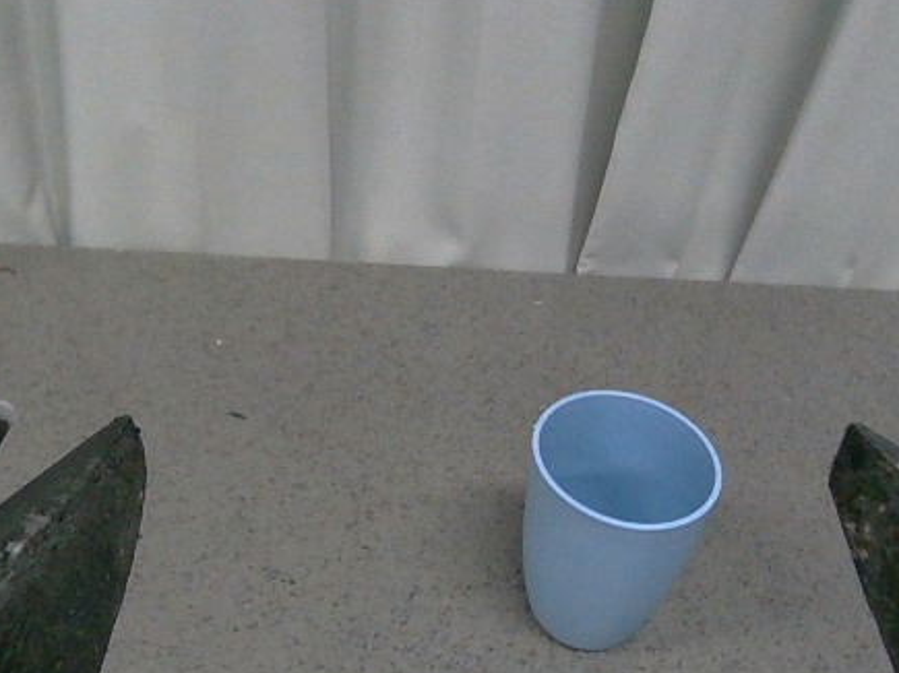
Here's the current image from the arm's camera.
### Roughly how long would you say the cup is?
11.6 centimeters.

### Tell me the width of the cup in the real world.
7.1 centimeters.

### In this picture, how far from the camera is the cup?
39.8 centimeters.

